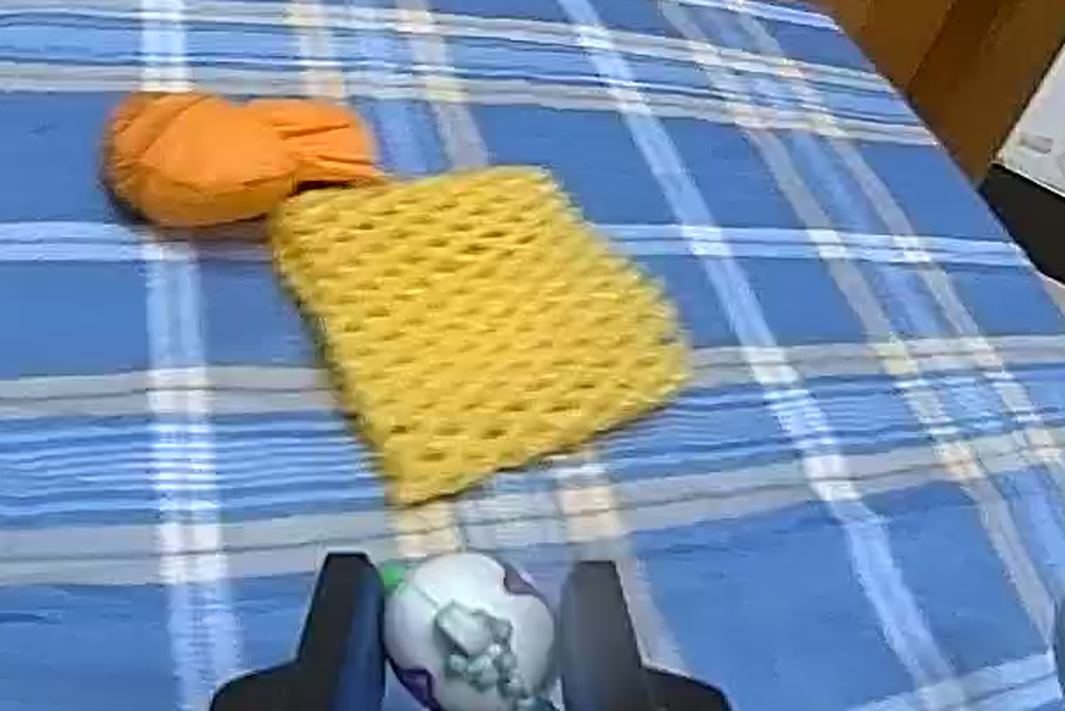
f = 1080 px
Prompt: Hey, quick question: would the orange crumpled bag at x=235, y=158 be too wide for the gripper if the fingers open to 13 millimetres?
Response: yes

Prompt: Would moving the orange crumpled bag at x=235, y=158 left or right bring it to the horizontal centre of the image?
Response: right

